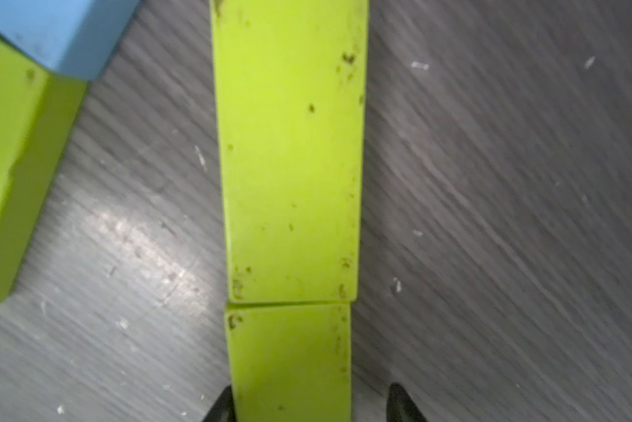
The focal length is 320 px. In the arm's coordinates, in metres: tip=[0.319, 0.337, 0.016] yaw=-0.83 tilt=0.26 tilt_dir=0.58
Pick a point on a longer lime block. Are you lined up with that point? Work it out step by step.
Longer lime block: at (289, 138)
Where the gripper would land: (324, 398)
Error right in the image ≈ -0.009 m
Error up in the image ≈ 0.069 m
Image right, in the arm's axes = (cos(yaw), sin(yaw)) = (cos(-0.83), sin(-0.83)) = (0.675, -0.738)
Image up, in the arm's axes = (-sin(yaw), cos(yaw)) = (0.738, 0.675)
Move = error right × image right + error up × image up = -0.009 × (0.675, -0.738) + 0.069 × (0.738, 0.675) = (0.045, 0.053) m
New position = tip + move = (0.319, 0.337) + (0.045, 0.053) = (0.364, 0.390) m
Length of the move = √(0.045² + 0.053²) = 0.070 m
Lined up (within 0.02 m)? 0.070 ≥ 0.02, so no
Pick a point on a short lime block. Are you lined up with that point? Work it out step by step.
Short lime block: at (292, 363)
Where the gripper would land: (324, 398)
Error right in the image ≈ -0.008 m
Error up in the image ≈ 0.021 m
Image right, in the arm's axes = (cos(yaw), sin(yaw)) = (cos(-0.83), sin(-0.83)) = (0.675, -0.738)
Image up, in the arm's axes = (-sin(yaw), cos(yaw)) = (0.738, 0.675)
Move = error right × image right + error up × image up = -0.008 × (0.675, -0.738) + 0.021 × (0.738, 0.675) = (0.010, 0.020) m
New position = tip + move = (0.319, 0.337) + (0.010, 0.020) = (0.329, 0.357) m
Length of the move = √(0.010² + 0.020²) = 0.022 m
Lined up (within 0.02 m)? 0.022 ≥ 0.02, so no
